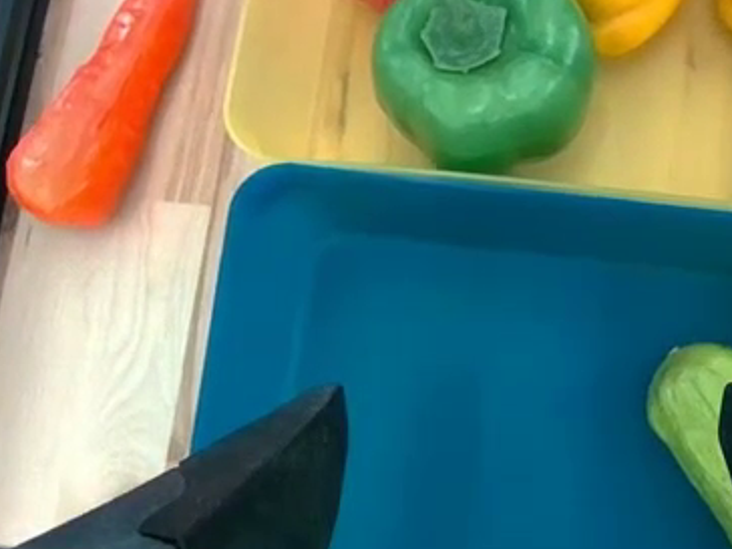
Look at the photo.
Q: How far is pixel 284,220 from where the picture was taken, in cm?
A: approx. 25.8 centimeters
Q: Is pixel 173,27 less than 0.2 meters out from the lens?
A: no
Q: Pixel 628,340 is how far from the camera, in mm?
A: approx. 261 millimeters
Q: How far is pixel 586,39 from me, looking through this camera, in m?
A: approx. 0.213 meters
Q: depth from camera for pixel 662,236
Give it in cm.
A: approx. 22.9 centimeters
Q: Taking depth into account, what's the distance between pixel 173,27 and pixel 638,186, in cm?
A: approx. 21.8 centimeters
